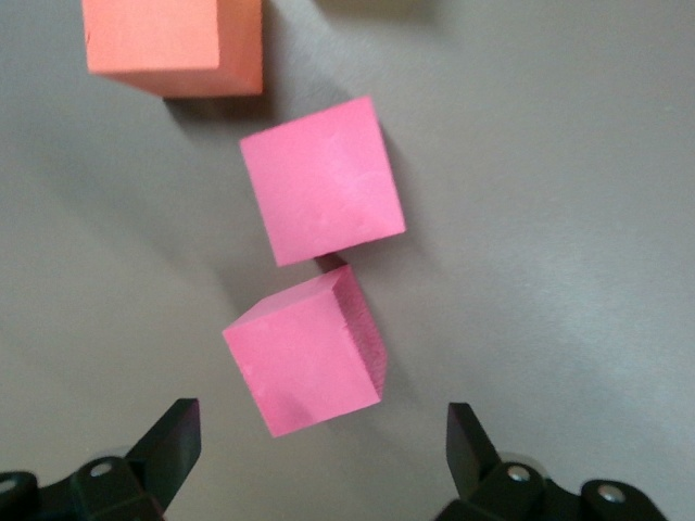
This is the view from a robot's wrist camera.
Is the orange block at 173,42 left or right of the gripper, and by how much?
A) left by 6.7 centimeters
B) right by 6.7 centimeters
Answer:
A)
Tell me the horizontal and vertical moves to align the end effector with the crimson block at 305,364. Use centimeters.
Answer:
left by 1.1 centimeters, up by 1.1 centimeters
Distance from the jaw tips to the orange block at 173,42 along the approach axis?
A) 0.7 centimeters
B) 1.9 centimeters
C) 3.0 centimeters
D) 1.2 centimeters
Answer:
C)
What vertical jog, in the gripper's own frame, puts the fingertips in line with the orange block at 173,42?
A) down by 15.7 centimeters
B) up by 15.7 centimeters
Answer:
B)
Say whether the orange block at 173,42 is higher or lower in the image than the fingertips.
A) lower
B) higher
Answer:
B)
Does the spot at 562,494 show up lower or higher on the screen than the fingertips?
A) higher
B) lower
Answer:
B)
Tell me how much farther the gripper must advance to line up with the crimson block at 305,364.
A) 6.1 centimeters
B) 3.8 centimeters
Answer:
B)
